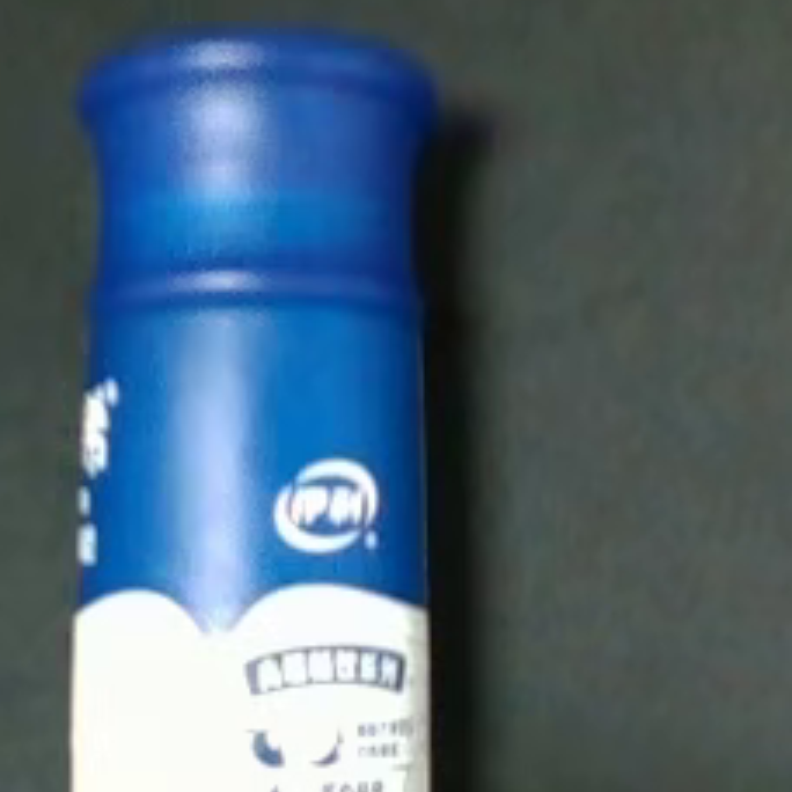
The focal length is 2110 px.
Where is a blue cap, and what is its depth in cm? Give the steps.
Location: (255, 147)
Opposite edges: (97, 162), (409, 169)
Span in the image = √((409 − 97)² + (169 − 162)²) = 312 px
Actual span ≈ 4.2 cm
Depth = focal length × actual span ÷ span in the image = 2110 × 4.2 ÷ 312 = 28.4 cm
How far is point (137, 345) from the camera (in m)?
0.277
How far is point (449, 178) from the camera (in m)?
0.320
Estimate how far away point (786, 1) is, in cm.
31.8
